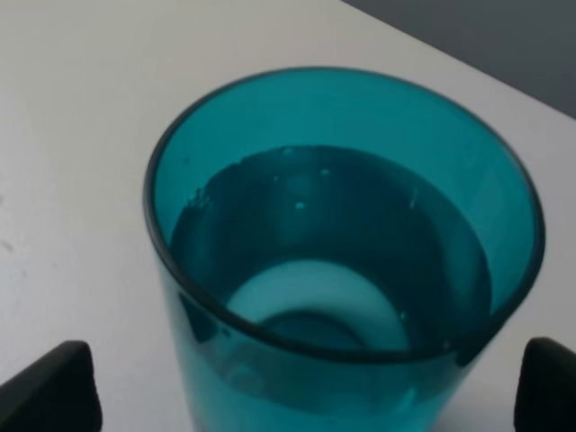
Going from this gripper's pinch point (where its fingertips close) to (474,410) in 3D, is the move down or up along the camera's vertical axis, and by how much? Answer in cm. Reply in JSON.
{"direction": "down", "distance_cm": 3.5}

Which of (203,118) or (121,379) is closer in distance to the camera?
(203,118)

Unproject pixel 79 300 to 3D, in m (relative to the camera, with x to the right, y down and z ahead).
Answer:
(-0.076, 0.030, 0.200)

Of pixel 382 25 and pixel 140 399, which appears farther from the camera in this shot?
pixel 382 25

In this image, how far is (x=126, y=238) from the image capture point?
219mm

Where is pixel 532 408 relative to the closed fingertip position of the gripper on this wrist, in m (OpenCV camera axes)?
(0.051, 0.012, 0.001)

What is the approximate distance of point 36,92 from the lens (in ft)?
0.90

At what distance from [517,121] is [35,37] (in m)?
0.26

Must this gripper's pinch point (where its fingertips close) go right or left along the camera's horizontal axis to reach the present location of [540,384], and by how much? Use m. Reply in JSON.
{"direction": "right", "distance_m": 0.051}

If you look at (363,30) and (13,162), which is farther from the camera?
(363,30)

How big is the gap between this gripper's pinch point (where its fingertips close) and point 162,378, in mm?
81

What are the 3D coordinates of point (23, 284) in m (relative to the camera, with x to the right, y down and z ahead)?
(-0.097, 0.025, 0.202)

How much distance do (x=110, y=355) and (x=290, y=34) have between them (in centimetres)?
22.2

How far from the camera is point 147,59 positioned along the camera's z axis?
0.975 feet

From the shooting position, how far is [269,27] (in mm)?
334

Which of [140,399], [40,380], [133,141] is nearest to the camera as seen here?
[40,380]

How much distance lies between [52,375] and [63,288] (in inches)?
4.11

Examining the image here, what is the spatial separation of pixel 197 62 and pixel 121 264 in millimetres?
137

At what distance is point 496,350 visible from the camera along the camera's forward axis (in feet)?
0.66

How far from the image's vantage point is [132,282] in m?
0.21

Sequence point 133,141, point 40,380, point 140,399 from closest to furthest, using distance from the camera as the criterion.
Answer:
1. point 40,380
2. point 140,399
3. point 133,141

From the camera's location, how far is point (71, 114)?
0.26m

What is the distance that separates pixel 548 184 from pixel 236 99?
0.20 m

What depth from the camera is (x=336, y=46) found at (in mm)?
327

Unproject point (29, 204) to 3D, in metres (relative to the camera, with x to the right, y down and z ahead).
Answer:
(-0.107, -0.005, 0.226)

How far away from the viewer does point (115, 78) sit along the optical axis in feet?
0.93

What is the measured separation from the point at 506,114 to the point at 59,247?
22.9 cm
